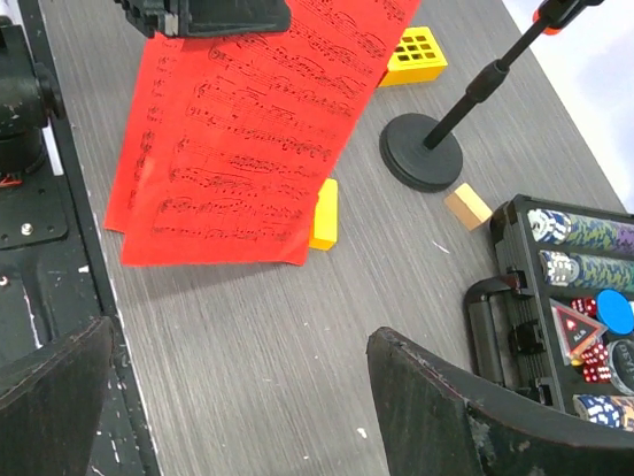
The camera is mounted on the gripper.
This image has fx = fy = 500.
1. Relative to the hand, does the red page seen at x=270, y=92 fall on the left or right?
right
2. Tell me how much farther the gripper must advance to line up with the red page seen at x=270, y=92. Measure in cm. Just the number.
23.4
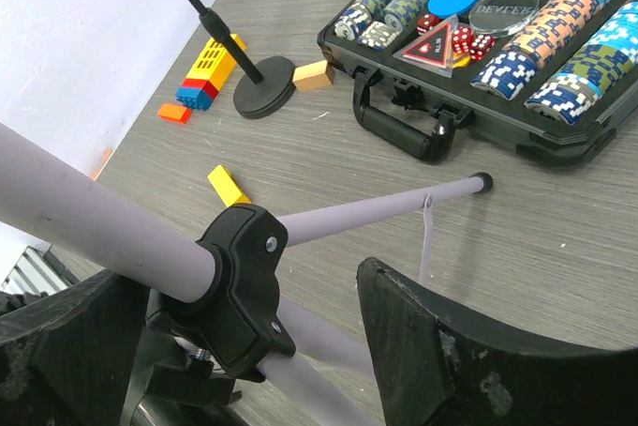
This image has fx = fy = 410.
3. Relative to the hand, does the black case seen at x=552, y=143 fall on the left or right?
right
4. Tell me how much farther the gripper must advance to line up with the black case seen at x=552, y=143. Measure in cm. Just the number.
16.0
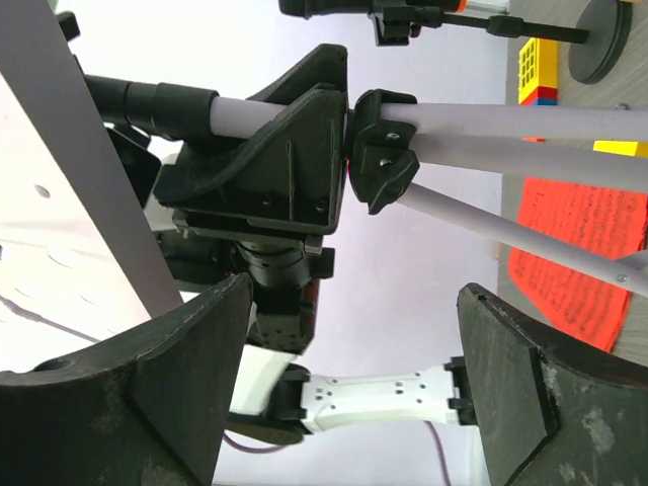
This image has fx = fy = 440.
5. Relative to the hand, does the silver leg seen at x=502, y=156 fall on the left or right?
right
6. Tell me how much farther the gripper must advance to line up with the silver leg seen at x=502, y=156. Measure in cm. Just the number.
8.6
